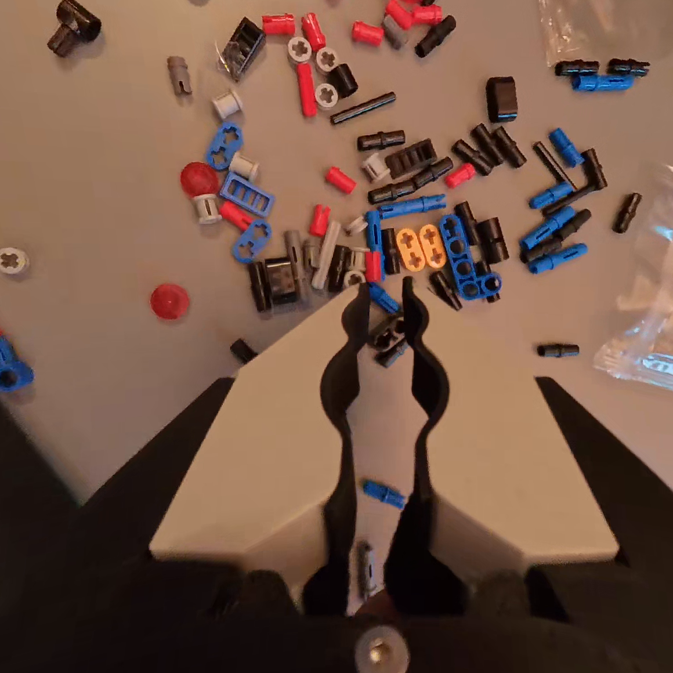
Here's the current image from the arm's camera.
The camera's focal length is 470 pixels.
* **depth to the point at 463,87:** 16.4 centimeters
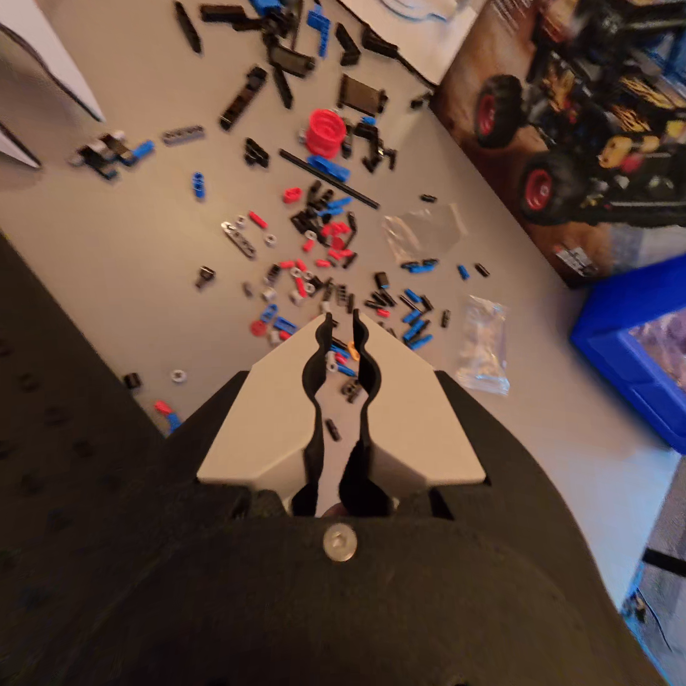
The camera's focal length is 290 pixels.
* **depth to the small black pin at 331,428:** 20.4 centimeters
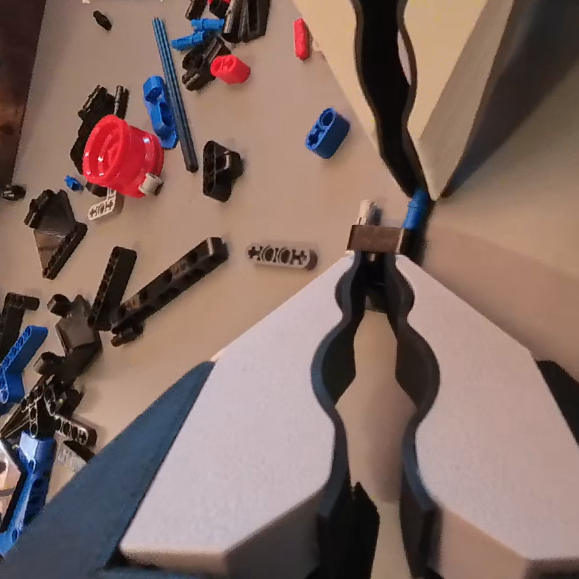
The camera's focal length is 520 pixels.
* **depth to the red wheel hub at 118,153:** 24.2 centimeters
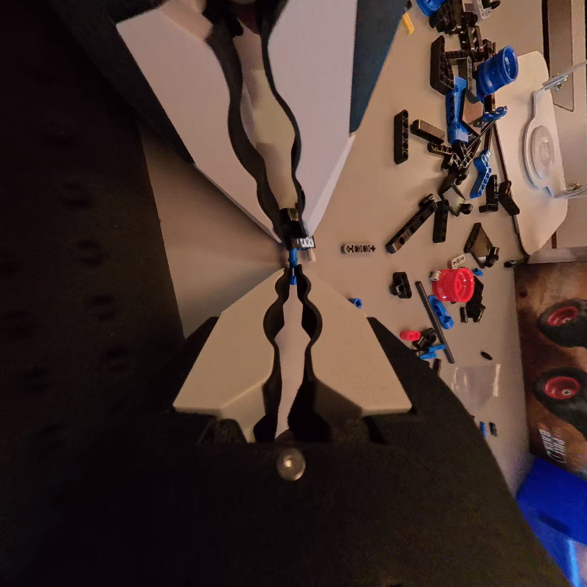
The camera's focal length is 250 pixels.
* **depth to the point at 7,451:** 8.4 centimeters
